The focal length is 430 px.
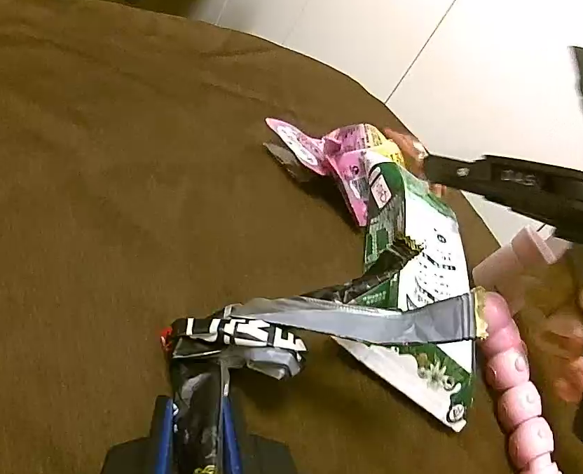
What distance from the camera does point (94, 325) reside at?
12.4cm

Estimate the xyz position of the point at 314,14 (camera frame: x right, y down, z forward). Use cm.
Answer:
(8.1, -54.0, 94.8)

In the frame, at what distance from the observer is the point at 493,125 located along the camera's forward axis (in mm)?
642

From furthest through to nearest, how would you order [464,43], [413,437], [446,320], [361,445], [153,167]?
1. [464,43]
2. [153,167]
3. [413,437]
4. [361,445]
5. [446,320]

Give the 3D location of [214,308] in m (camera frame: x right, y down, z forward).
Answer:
(-0.029, 0.026, 0.157)

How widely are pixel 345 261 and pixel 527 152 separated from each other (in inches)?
20.82

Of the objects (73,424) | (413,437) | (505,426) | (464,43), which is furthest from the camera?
(464,43)

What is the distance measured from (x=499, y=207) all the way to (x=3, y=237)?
0.680 metres

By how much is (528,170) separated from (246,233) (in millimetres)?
146

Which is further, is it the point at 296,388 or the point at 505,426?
the point at 505,426

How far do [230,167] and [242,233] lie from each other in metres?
0.050

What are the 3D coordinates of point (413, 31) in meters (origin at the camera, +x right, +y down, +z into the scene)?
(0.252, -0.397, 0.744)

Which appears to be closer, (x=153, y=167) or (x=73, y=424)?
(x=73, y=424)

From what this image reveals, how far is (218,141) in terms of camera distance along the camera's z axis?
0.796ft

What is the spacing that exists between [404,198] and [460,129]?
53.8cm

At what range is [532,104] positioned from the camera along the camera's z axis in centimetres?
58.2

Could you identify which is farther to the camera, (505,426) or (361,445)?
(505,426)

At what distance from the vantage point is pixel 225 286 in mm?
168

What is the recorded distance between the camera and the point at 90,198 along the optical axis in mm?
159

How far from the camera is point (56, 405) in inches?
3.90

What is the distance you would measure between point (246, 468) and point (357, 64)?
904 mm

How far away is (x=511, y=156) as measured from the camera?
62.0 centimetres

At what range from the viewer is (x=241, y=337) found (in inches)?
4.88
